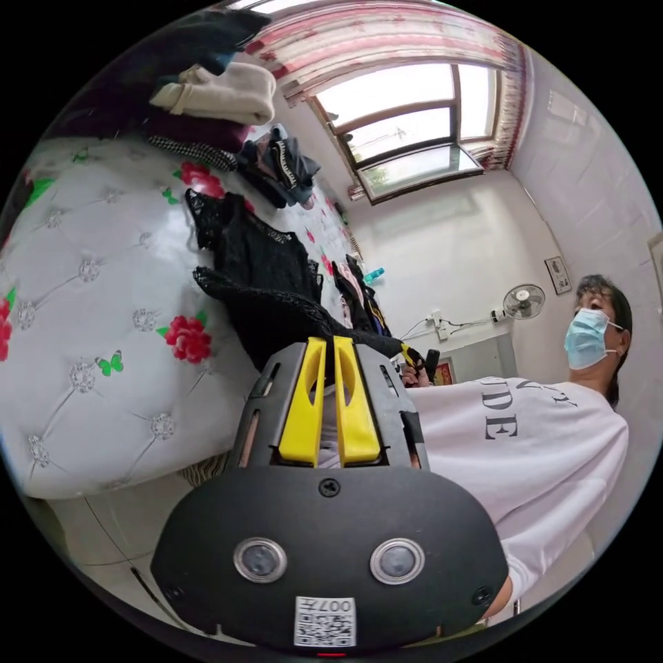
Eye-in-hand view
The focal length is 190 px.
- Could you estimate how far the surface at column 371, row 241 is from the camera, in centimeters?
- I'd estimate 223.6 cm.
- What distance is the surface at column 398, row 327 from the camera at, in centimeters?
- The camera is 212.2 cm from the surface at column 398, row 327.
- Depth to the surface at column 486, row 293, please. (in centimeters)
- It's 174.1 cm away.
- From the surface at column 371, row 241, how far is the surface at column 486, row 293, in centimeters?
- About 150.6 cm, straight-line.
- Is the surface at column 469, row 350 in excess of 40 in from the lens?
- Yes.
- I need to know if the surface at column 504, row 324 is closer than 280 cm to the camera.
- Yes.
